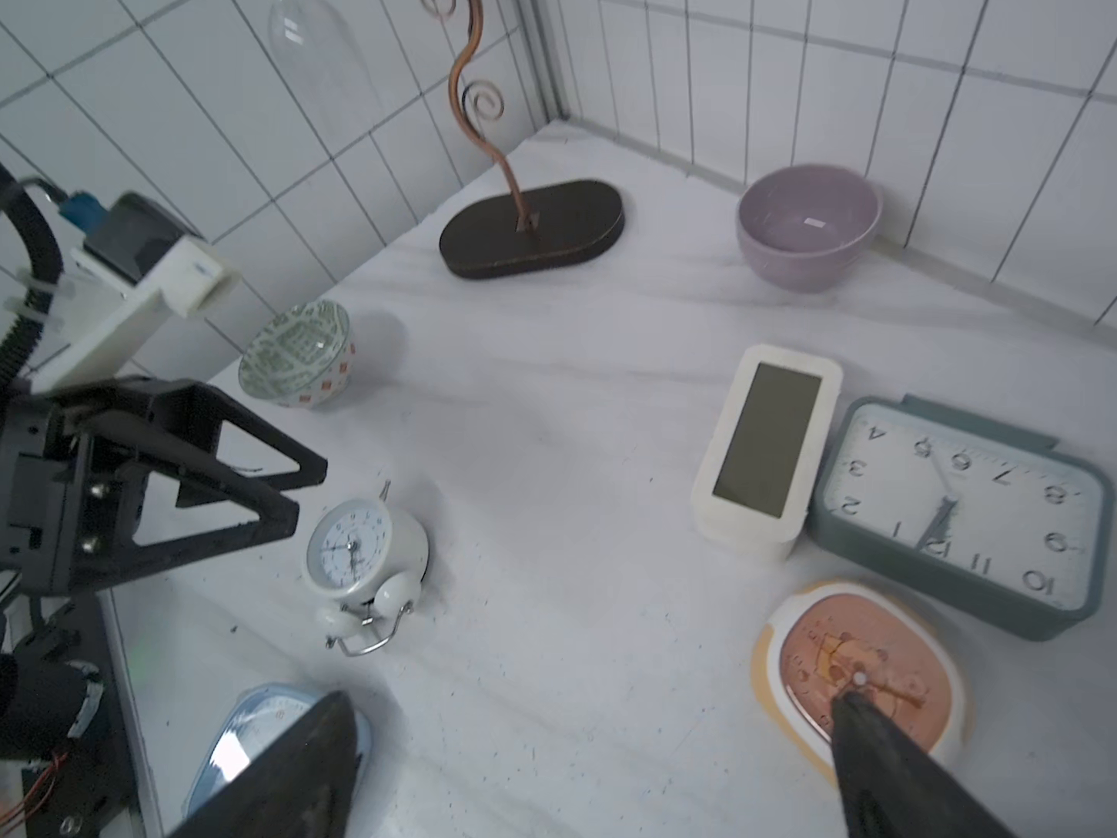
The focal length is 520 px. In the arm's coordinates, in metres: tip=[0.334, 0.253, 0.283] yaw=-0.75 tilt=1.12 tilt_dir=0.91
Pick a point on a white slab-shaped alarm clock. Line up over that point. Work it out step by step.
White slab-shaped alarm clock: at (764, 455)
Going straight down, the gripper lands at: (675, 807)
Gap right in the picture ≈ 0.078 m
Gap up in the picture ≈ 0.182 m
Picture right, in the arm's axes = (cos(yaw), sin(yaw)) = (cos(-0.75), sin(-0.75)) = (0.732, -0.682)
Picture up, in the arm's axes = (-sin(yaw), cos(yaw)) = (0.682, 0.732)
Move = gap right × picture right + gap up × picture up = 0.078 × (0.732, -0.682) + 0.182 × (0.682, 0.732) = (0.181, 0.080) m
Target = tip + move = (0.334, 0.253) + (0.181, 0.080) = (0.515, 0.333) m
Distance to move = √(0.181² + 0.080²) = 0.198 m
Lined up before moving (within 0.02 m)? 0.198 ≥ 0.02, so no
